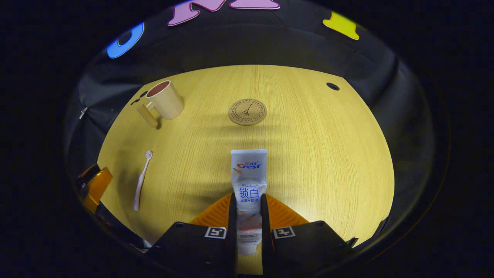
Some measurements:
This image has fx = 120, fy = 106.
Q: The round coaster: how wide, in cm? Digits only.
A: 9.1
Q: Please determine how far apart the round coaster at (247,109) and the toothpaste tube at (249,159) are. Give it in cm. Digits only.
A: 19.6
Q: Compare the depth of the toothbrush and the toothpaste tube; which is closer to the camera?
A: toothpaste tube
